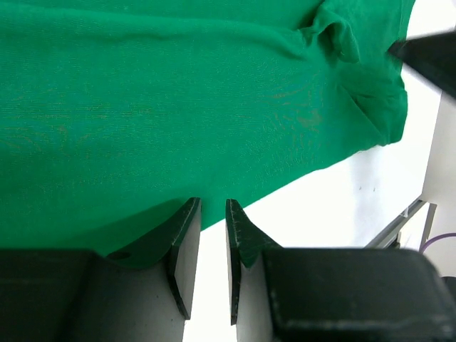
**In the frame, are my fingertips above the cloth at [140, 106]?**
no

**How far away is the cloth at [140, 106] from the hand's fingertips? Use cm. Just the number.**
6.2

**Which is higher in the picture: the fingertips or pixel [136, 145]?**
pixel [136, 145]

